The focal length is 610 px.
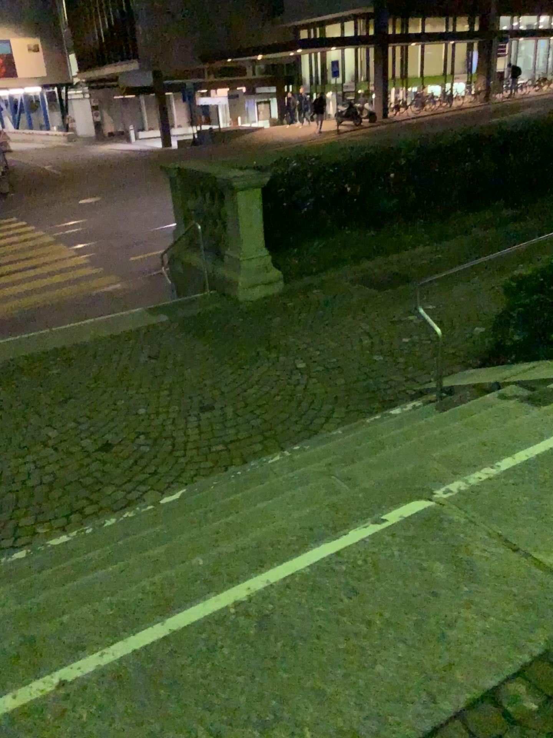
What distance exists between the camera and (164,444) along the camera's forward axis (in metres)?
4.41

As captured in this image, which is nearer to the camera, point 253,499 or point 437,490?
point 437,490

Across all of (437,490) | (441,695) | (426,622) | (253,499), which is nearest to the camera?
(441,695)

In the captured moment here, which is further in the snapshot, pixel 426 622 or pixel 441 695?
pixel 426 622

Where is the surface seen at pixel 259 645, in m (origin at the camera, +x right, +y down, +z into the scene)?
(-0.04, 0.79, 1.71)

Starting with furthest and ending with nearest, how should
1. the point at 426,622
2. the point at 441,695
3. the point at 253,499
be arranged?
the point at 253,499 → the point at 426,622 → the point at 441,695

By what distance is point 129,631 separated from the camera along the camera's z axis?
73.4 inches

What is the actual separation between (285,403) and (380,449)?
165 cm

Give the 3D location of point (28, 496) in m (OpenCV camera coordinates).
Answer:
(-1.59, 0.87, 3.95)

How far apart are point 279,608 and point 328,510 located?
0.74 metres

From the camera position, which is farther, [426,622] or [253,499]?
[253,499]

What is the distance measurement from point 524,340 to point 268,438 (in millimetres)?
2154

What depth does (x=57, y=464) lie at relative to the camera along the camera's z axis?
4.27 meters

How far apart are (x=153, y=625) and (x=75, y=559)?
3.79ft

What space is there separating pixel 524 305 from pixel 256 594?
12.1 ft

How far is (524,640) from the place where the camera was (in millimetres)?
1662

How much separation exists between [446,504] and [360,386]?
8.76 feet

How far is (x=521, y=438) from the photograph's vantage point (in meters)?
2.82

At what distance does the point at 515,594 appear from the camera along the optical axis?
1.82 meters

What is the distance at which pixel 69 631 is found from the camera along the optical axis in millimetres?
2025

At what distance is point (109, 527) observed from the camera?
325 centimetres

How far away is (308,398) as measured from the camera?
4.85 metres

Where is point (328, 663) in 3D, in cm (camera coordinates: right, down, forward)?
(14, 80, 163)
